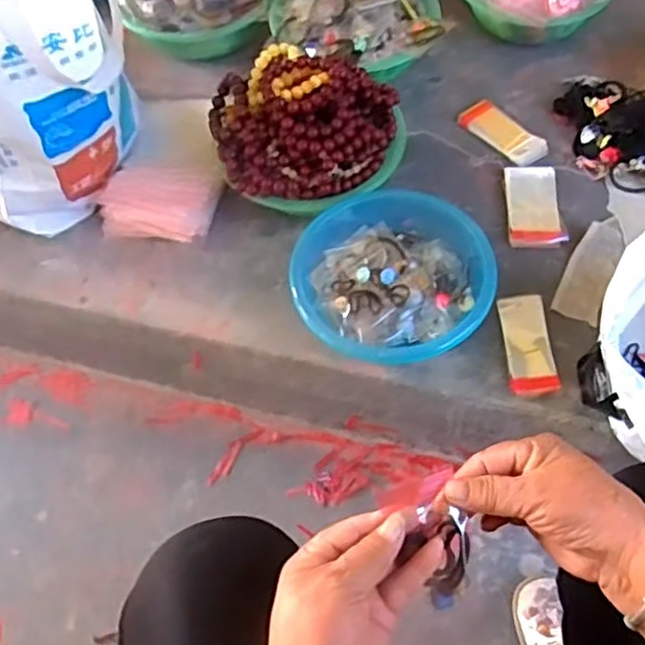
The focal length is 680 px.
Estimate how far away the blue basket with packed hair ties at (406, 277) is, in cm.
79.9
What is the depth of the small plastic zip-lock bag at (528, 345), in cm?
79.5
